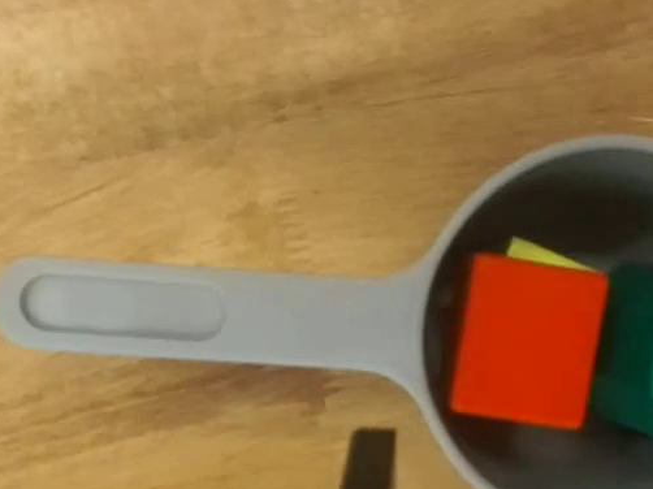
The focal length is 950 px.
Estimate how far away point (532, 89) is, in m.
0.255
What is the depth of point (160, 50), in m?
0.244
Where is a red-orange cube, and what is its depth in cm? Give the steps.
Location: (524, 358)
Edges: (514, 420), (541, 265)
Size in pixels = √((541 − 514)² + (420 − 265)²) = 157 px
True size ≈ 3.3 cm
Distance = focal length × true size ÷ size in pixels = 950 × 3.3 ÷ 157 = 20.0 cm
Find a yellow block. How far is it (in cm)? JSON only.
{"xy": [524, 251], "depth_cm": 20.7}
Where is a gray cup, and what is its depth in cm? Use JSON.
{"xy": [617, 199], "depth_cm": 23.9}
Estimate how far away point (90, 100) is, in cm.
24.4
